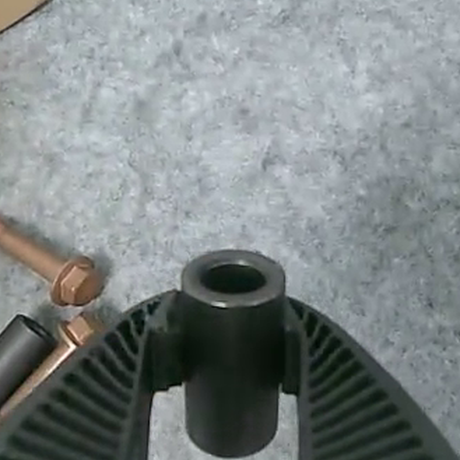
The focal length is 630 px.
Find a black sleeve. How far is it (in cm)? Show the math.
Position in the image: (230, 396)
Opposite edges: (227, 250), (227, 457)
Apparent size = 457 - 250 = 207 px
Real size: about 4.3 cm
Distance from the camera = focal length * real size / apparent size = 630 * 4.3 / 207 = 13.1 cm
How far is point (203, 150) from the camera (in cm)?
26.2
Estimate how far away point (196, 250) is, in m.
0.25
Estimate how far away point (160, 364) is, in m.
0.12
